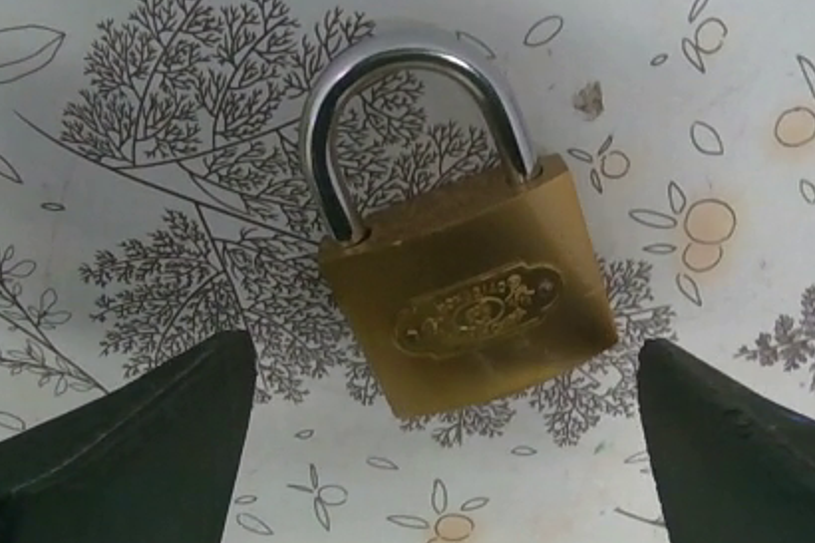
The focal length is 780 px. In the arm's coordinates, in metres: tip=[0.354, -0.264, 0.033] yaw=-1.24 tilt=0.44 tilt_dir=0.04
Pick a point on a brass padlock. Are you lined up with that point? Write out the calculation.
Brass padlock: pixel (468, 285)
Going straight down, the gripper lands at: (442, 356)
Offset right in the picture ≈ 0.004 m
Offset up in the picture ≈ 0.018 m
Picture right, in the arm's axes = (cos(yaw), sin(yaw)) = (cos(-1.24), sin(-1.24)) = (0.325, -0.946)
Picture up, in the arm's axes = (-sin(yaw), cos(yaw)) = (0.946, 0.325)
Move = offset right · picture right + offset up · picture up = 0.004 · (0.325, -0.946) + 0.018 · (0.946, 0.325) = (0.018, 0.002) m
New position = tip + move = (0.354, -0.264) + (0.018, 0.002) = (0.372, -0.262) m
Distance to move = √(0.018² + 0.002²) = 0.018 m
Lined up (within 0.02 m)? 0.018 < 0.02, so yes
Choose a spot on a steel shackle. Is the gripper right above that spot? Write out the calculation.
Steel shackle: pixel (432, 50)
Going straight down, the gripper lands at: (442, 356)
Offset right in the picture ≈ 0.000 m
Offset up in the picture ≈ 0.056 m
Picture right, in the arm's axes = (cos(yaw), sin(yaw)) = (cos(-1.24), sin(-1.24)) = (0.325, -0.946)
Picture up, in the arm's axes = (-sin(yaw), cos(yaw)) = (0.946, 0.325)
Move = offset right · picture right + offset up · picture up = 0.000 · (0.325, -0.946) + 0.056 · (0.946, 0.325) = (0.053, 0.018) m
New position = tip + move = (0.354, -0.264) + (0.053, 0.018) = (0.407, -0.246) m
Distance to move = √(0.053² + 0.018²) = 0.056 m
Lined up (within 0.02 m)? 0.056 ≥ 0.02, so no
